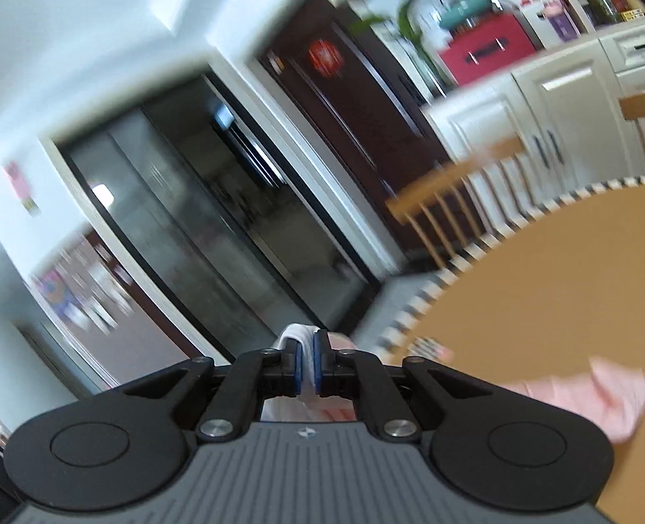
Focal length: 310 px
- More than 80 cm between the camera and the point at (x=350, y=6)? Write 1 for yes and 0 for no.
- 1
